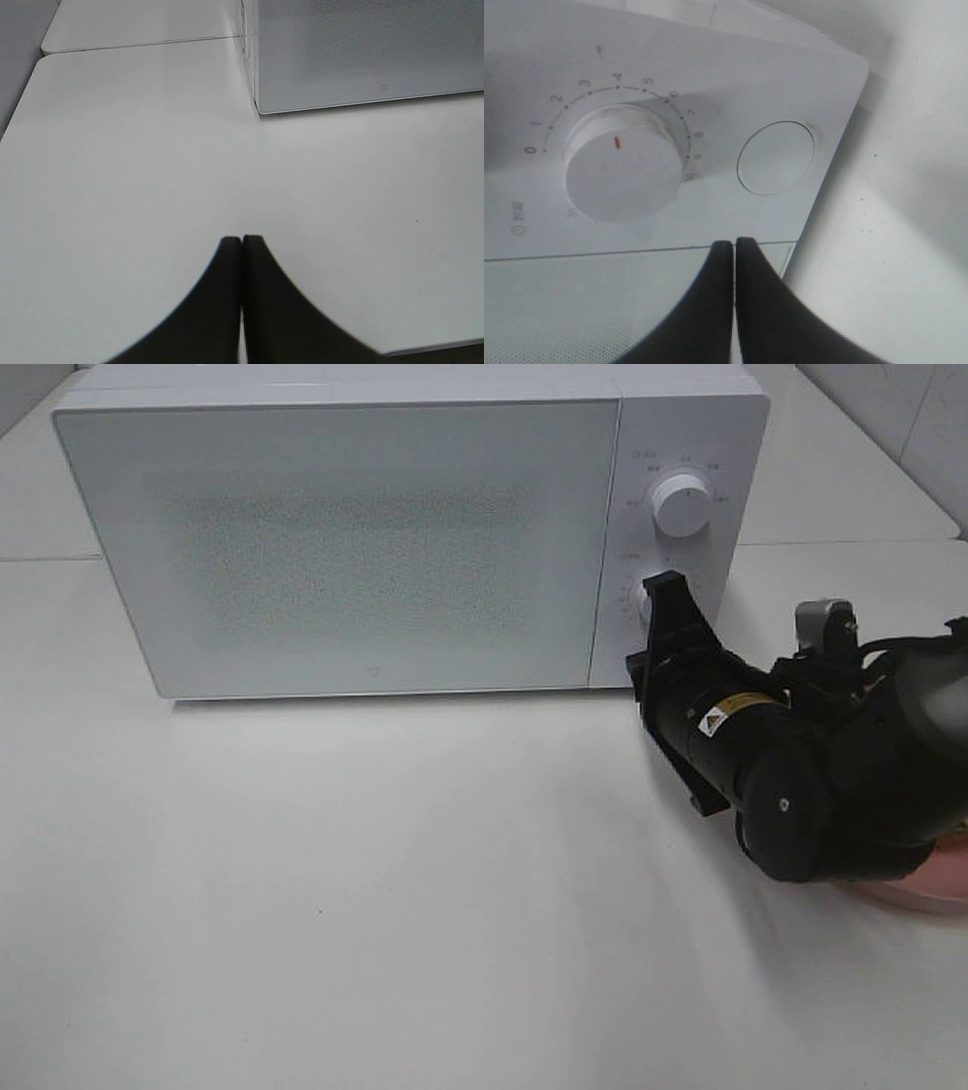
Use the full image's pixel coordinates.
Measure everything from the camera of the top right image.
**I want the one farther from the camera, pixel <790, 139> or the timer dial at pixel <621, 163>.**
pixel <790, 139>

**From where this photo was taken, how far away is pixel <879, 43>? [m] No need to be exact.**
Estimated at 0.17 m.

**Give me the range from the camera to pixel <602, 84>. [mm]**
121 mm.

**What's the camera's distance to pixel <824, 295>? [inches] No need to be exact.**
Somewhere near 8 in.

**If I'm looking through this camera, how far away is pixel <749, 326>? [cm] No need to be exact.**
Around 8 cm.

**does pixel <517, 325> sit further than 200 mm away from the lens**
No

